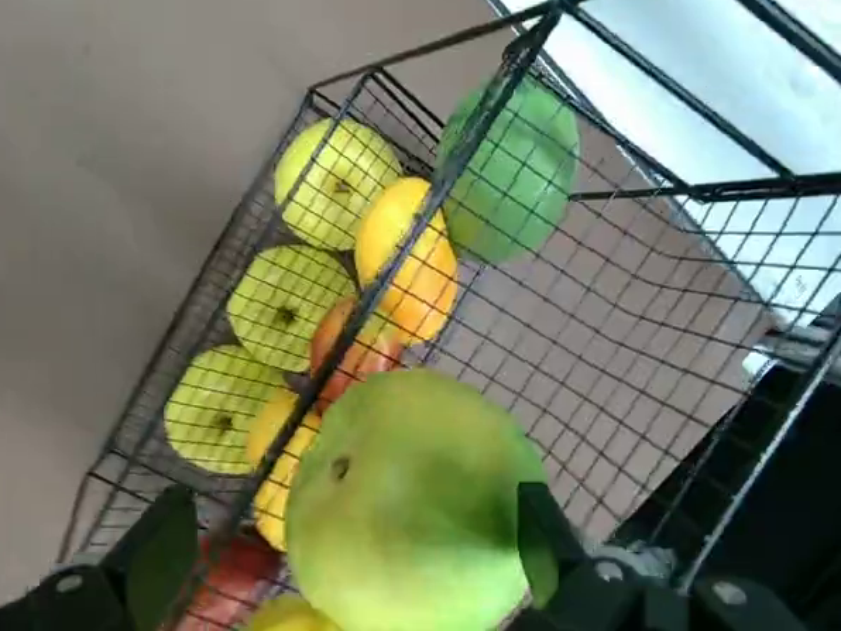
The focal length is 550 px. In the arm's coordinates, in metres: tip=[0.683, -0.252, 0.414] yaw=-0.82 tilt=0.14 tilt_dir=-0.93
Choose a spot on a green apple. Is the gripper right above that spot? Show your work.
Green apple: at (294, 284)
Spot straight below the gripper: (361, 486)
Error right in the picture ~ -0.031 m
Error up in the picture ~ 0.025 m
Picture right, in the arm's axes = (cos(yaw), sin(yaw)) = (cos(-0.82), sin(-0.82)) = (0.682, -0.731)
Picture up, in the arm's axes = (-sin(yaw), cos(yaw)) = (0.731, 0.682)
Move = error right * picture right + error up * picture up = -0.031 * (0.682, -0.731) + 0.025 * (0.731, 0.682) = (-0.003, 0.040) m
Goal = tip + move = (0.683, -0.252) + (-0.003, 0.040) = (0.680, -0.212) m
Length of the move = sqrt((-0.003)**2 + 0.040**2) = 0.040 m
Lined up (within 0.02 m)? 0.040 >= 0.02, so no
